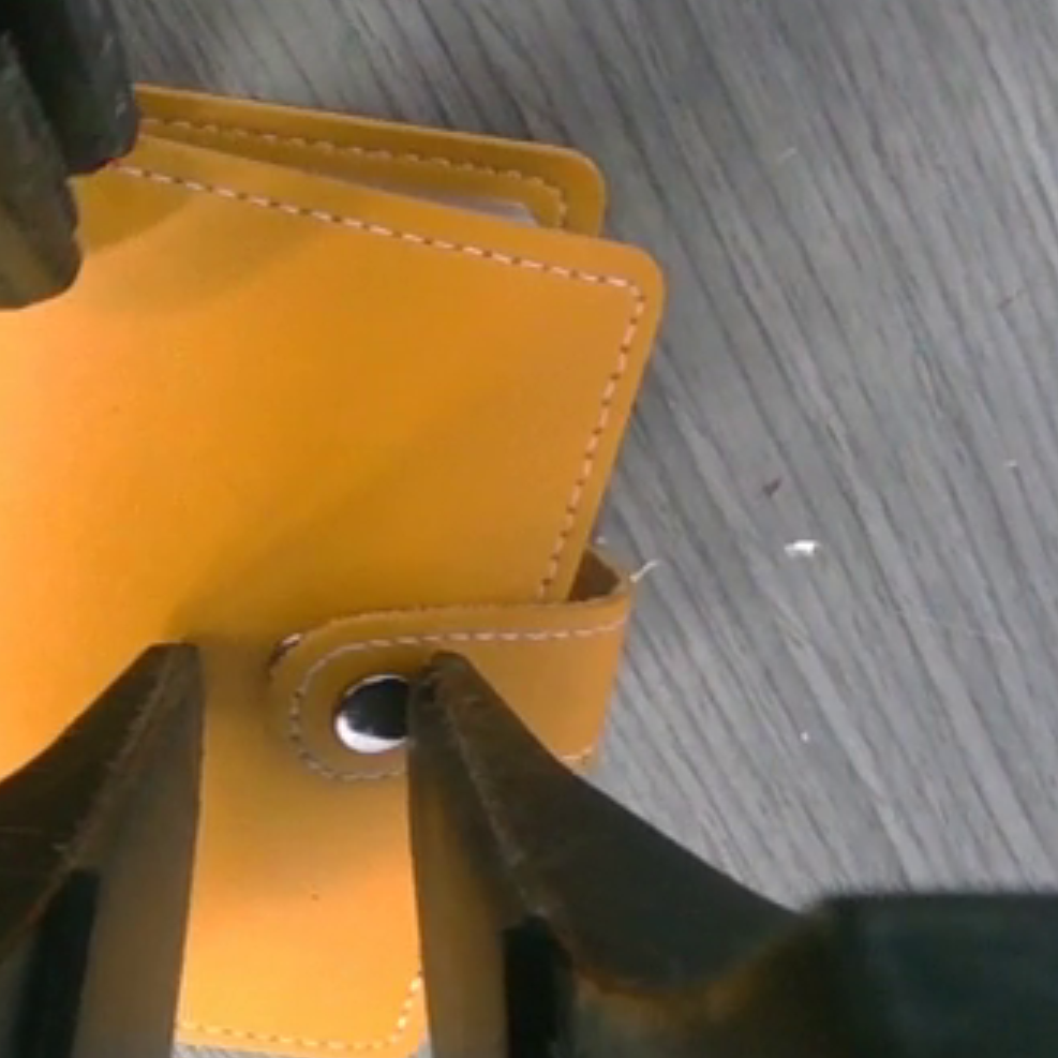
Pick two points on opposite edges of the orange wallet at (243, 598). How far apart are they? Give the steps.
Actual size ~ 10.6 cm
Endpoints: (192, 1040), (300, 110)
Apparent size = sqrt((300 - 192)**2 + (1040 - 110)**2) = 936 px
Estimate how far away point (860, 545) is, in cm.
16.7
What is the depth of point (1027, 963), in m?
0.033
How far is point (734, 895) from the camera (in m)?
0.081
